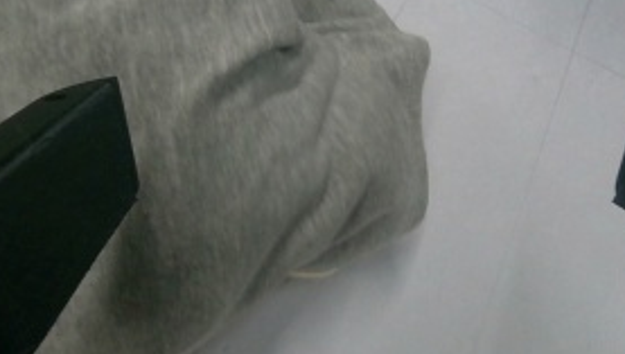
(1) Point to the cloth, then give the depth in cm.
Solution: x=204, y=98, 11 cm
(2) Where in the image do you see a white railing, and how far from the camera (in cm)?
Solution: no white railing in view
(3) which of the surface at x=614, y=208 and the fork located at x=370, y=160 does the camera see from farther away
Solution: no fork in this image
